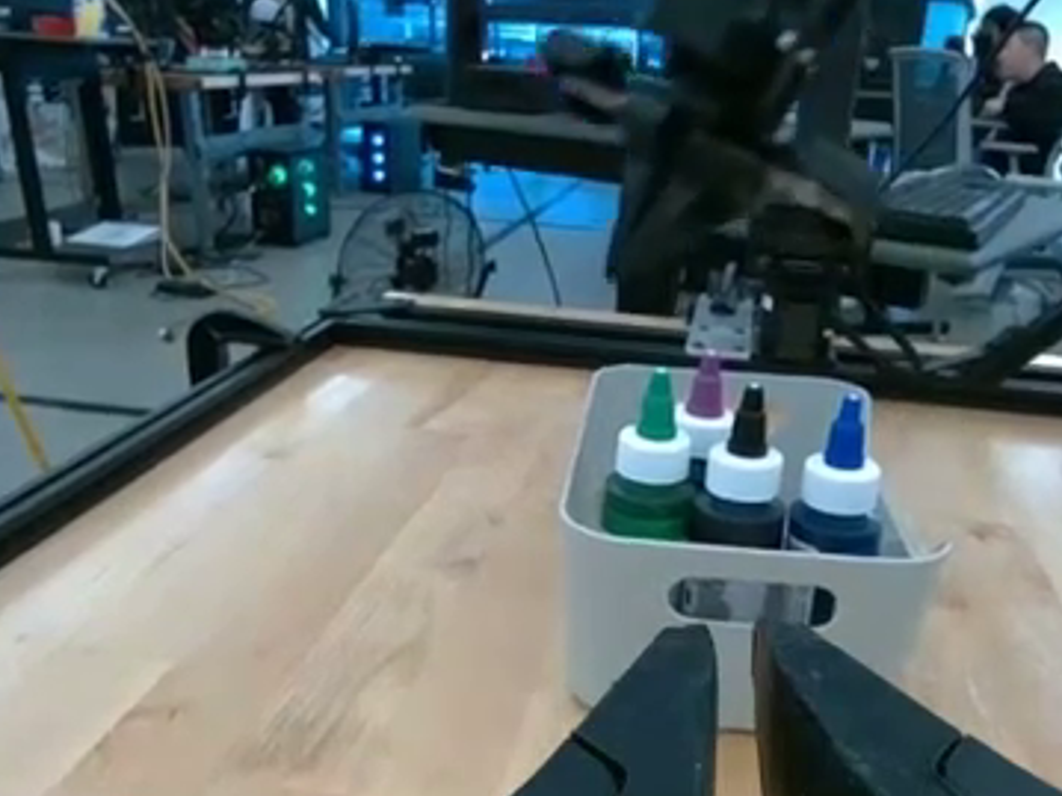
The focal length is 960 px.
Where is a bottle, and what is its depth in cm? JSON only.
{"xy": [646, 486], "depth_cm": 35.3}
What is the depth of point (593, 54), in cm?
46.3
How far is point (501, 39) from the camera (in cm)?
123.2
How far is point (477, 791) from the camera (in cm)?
32.8
